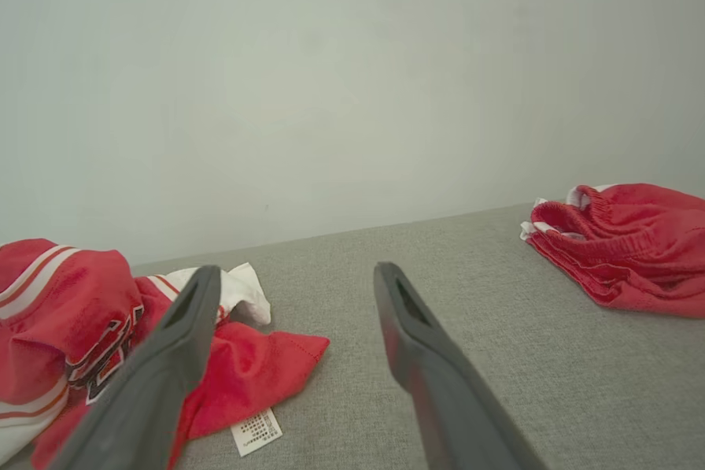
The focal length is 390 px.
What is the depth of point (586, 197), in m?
0.331
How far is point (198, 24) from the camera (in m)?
0.514
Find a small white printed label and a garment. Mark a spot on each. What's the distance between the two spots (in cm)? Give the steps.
Small white printed label: pixel (257, 430), depth: about 22.5 cm
Garment: pixel (662, 253), depth: about 24.7 cm
Difference across the image: about 28.3 cm
Depth difference = 24.7 - 22.5 = 2.2 cm
Total distance = sqrt(difference across the image^2 + depth difference^2) = sqrt(28.3^2 + 2.2^2) = 28.4 cm
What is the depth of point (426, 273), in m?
0.336
